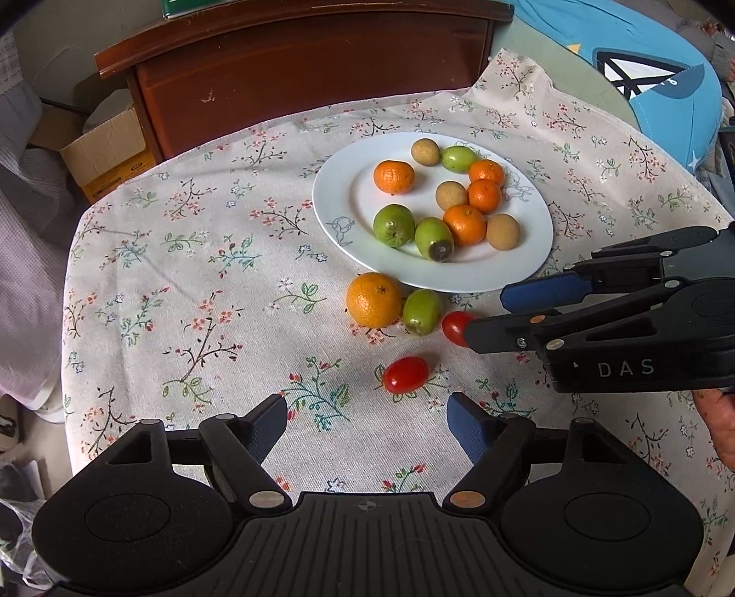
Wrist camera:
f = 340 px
Prompt: Which of the floral cloth at (193,285) and the small red oval tomato at (405,374) is at the greater distance from the camera? Answer in a sentence.
Response: Comparing the small red oval tomato at (405,374) and the floral cloth at (193,285), the more distant object is the floral cloth.

Prompt: Which one is closer to the lens, the spot at (308,314) or the spot at (375,102), in this image? Answer in a sentence.
Response: Of the spot at (308,314) and the spot at (375,102), the camera is closer to the spot at (308,314).

Prompt: For this photo, is the spot at (390,506) or the spot at (598,91) closer to the camera? Answer in a sentence.
Response: Out of the spot at (390,506) and the spot at (598,91), closest to the camera is the spot at (390,506).

Prompt: If you measured from the camera, would the spot at (313,119) or the spot at (604,263) be closer? Answer in a sentence.
Response: Out of the spot at (313,119) and the spot at (604,263), closest to the camera is the spot at (604,263).

